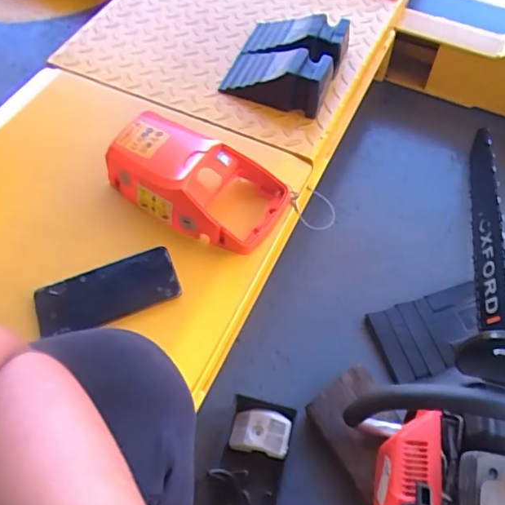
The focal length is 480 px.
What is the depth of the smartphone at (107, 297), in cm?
60.0
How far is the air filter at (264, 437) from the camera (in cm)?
69.3
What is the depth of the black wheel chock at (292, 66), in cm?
82.5
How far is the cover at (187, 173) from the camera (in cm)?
66.9
